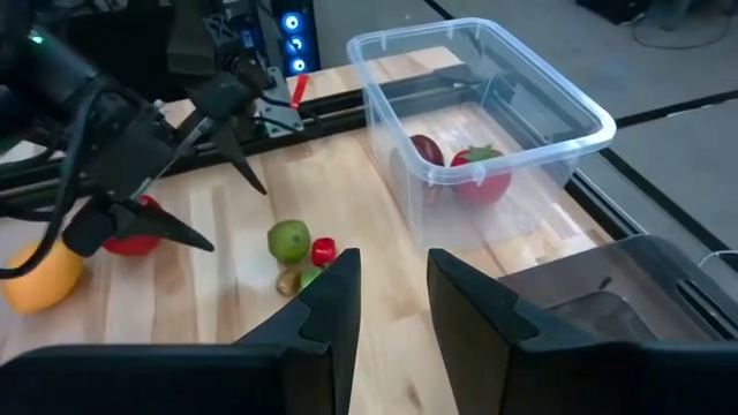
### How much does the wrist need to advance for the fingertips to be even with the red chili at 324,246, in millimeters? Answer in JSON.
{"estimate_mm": 260}

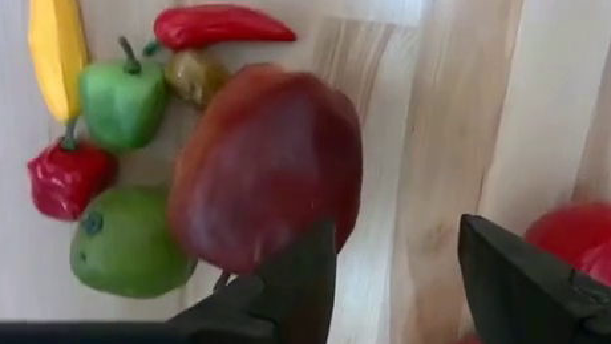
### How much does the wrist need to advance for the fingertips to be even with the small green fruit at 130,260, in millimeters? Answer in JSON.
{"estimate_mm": 35}

